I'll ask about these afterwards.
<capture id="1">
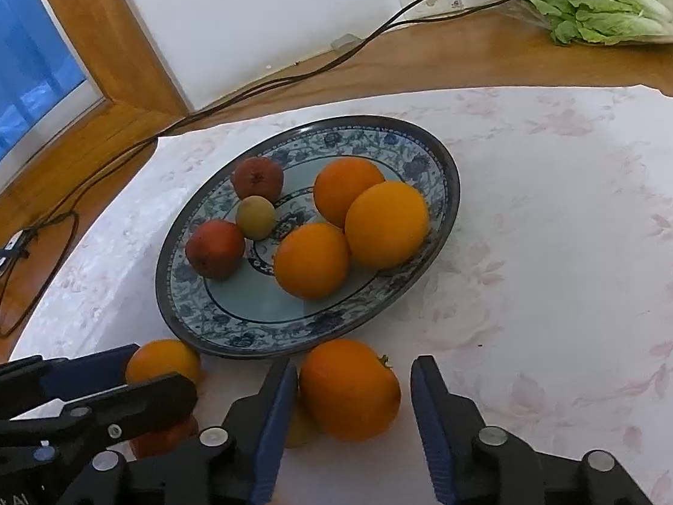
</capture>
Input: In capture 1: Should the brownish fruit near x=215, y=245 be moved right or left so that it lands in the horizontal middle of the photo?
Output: Right.
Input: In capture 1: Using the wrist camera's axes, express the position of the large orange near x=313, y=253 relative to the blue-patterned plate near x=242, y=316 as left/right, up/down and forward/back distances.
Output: 38 mm to the right / 29 mm up / 25 mm back.
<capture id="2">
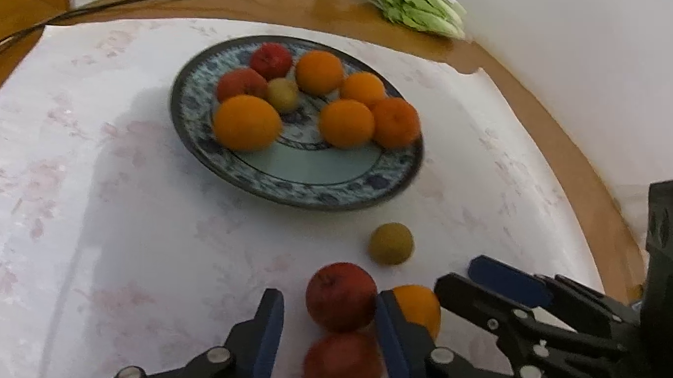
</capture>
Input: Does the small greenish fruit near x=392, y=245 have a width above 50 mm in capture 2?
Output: No.
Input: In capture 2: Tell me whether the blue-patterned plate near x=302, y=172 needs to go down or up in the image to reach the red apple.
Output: Down.
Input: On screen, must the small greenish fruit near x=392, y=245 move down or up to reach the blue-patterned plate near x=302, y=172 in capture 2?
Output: Up.
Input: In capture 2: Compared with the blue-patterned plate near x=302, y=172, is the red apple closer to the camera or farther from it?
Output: Closer.
